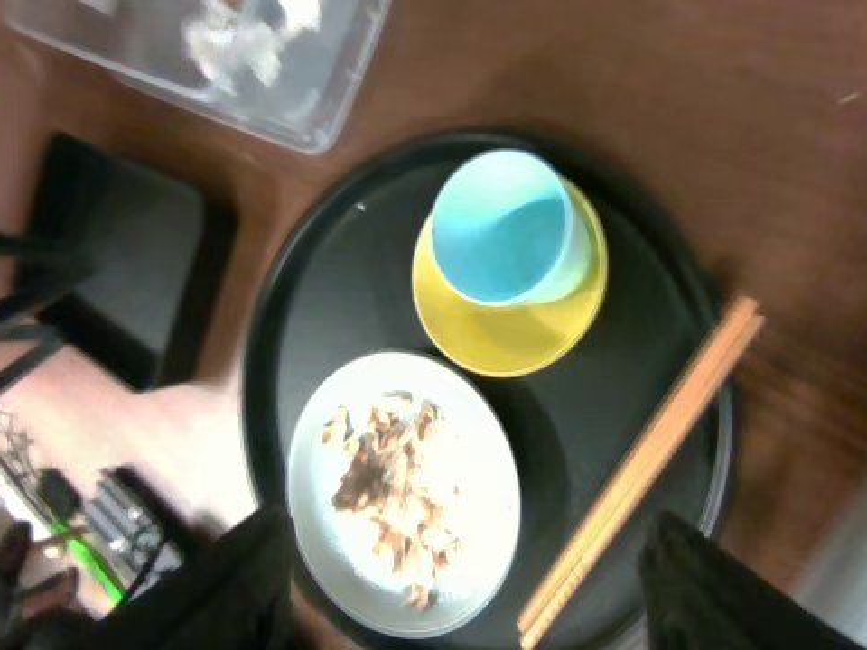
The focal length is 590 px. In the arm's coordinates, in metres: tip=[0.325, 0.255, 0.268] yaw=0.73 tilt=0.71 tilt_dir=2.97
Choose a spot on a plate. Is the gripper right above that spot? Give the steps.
Plate: pixel (356, 580)
Spot straight below the gripper: (682, 435)
Gap right in the picture ≈ -0.224 m
Gap up in the picture ≈ -0.111 m
Picture right, in the arm's axes = (cos(yaw), sin(yaw)) = (cos(0.73), sin(0.73)) = (0.745, 0.667)
Picture up, in the arm's axes = (-sin(yaw), cos(yaw)) = (-0.667, 0.745)
Move = gap right · picture right + gap up · picture up = -0.224 · (0.745, 0.667) + (-0.111) · (-0.667, 0.745) = (-0.093, -0.232) m
Goal = tip + move = (0.325, 0.255) + (-0.093, -0.232) = (0.232, 0.023) m
Distance to move = √((-0.093)² + (-0.232)²) = 0.250 m
Lined up (within 0.02 m)? 0.250 ≥ 0.02, so no
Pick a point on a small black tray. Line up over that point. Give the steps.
Small black tray: pixel (336, 313)
Spot straight below the gripper: (682, 435)
Gap right in the picture ≈ -0.250 m
Gap up in the picture ≈ 0.082 m
Picture right, in the arm's axes = (cos(yaw), sin(yaw)) = (cos(0.73), sin(0.73)) = (0.745, 0.667)
Picture up, in the arm's axes = (-sin(yaw), cos(yaw)) = (-0.667, 0.745)
Move = gap right · picture right + gap up · picture up = -0.250 · (0.745, 0.667) + 0.082 · (-0.667, 0.745) = (-0.241, -0.106) m
Goal = tip + move = (0.325, 0.255) + (-0.241, -0.106) = (0.084, 0.149) m
Distance to move = √((-0.241)² + (-0.106)²) = 0.263 m
Lined up before moving (within 0.02 m)? 0.263 ≥ 0.02, so no
